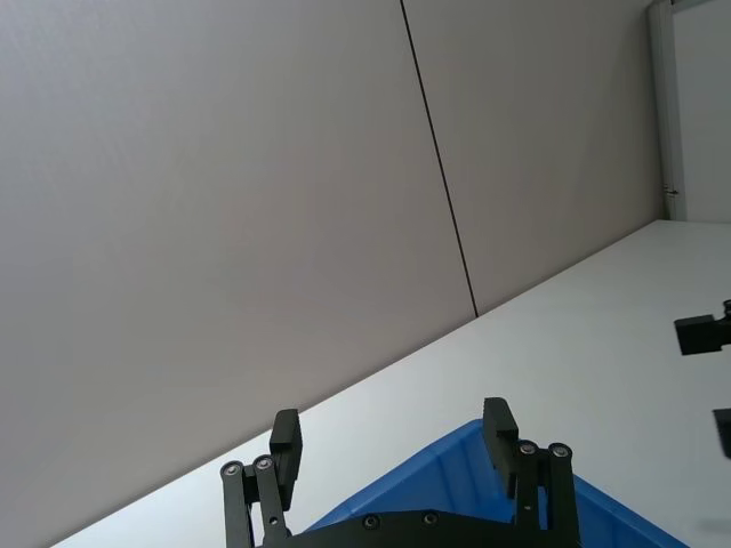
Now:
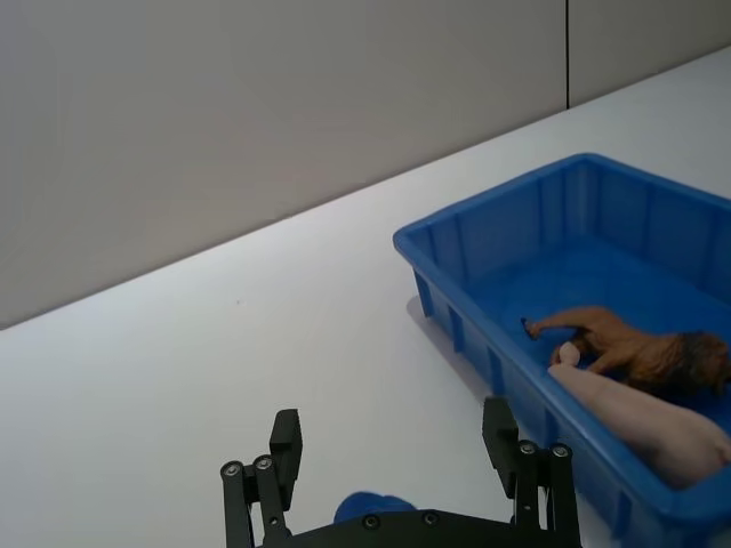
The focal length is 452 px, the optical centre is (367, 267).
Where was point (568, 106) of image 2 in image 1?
[477, 314]
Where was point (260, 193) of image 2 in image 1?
[164, 450]
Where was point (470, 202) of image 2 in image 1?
[365, 502]
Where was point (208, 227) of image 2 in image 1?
[101, 500]
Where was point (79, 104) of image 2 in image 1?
out of view
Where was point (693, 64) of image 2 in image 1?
[580, 263]
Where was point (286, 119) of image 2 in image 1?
[190, 371]
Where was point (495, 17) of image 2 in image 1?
[393, 250]
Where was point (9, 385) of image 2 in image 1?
out of view
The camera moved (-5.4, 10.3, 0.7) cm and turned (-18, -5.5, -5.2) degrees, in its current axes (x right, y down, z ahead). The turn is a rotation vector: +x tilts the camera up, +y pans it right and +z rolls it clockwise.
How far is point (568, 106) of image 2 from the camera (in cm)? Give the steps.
Same point in image 1: (477, 314)
Lens distortion: small
Corrected for the turn = (477, 314) rotated by (18, 5.5, 5.2) degrees = (528, 182)
Shift in y = 182 - 106 = 76 px
Pixels from centre = 182 - 267 = -85 px
Depth = (focal length * move down - pixels from centre * move ahead) / shift = (452 * 10.3 - (-85) * 0.7) / 76 = (4655.6 - (-59.5)) / 76 = 4715.1 / 76 = 62.0 cm
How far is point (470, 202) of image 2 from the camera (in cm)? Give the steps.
Same point in image 1: (365, 502)
Lens distortion: small
Corrected for the turn = (365, 502) rotated by (18, 5.5, 5.2) degrees = (394, 344)
Shift in y = 344 - 202 = 142 px
Pixels from centre = 344 - 267 = 77 px
Depth = (focal length * move down - pixels from centre * move ahead) / shift = (452 * 10.3 - 77 * 0.7) / 142 = (4655.6 - 53.9) / 142 = 4601.7 / 142 = 32.4 cm
